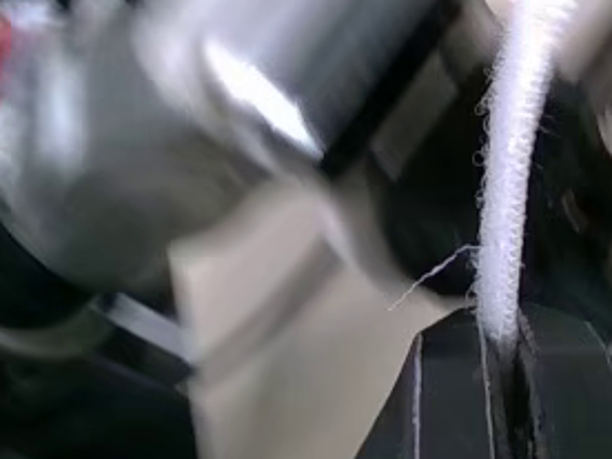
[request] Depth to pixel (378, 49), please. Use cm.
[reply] Around 11.1 centimeters
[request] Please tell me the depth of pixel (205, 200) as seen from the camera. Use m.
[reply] Around 0.249 meters
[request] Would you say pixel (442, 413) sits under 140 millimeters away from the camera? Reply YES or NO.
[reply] YES
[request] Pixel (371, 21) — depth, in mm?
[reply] Around 109 millimeters
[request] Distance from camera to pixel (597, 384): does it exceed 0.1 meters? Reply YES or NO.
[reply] NO
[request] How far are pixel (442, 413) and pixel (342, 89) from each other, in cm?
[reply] Around 5.3 centimeters
